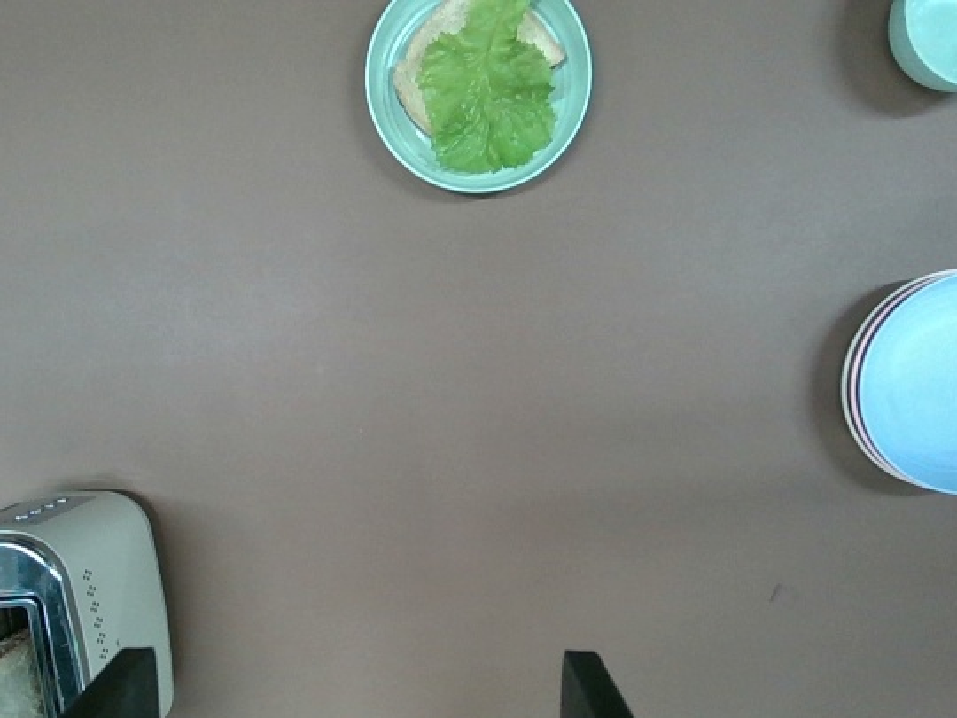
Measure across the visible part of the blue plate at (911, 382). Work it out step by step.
Real span ≈ 16.1 cm
Edges: (910, 296), (910, 479)
Span in pixels = 479 - 296 = 183 px
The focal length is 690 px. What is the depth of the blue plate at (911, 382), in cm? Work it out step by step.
Depth = focal length · real span / span in pixels = 690 · 16.1 / 183 = 60.7 cm
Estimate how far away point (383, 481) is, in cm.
67.2
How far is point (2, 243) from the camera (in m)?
0.658
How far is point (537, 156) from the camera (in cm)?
61.9
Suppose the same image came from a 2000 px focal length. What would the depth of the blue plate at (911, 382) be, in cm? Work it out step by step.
Depth = focal length · real span / span in pixels = 2000 · 16.1 / 183 = 176.0 cm
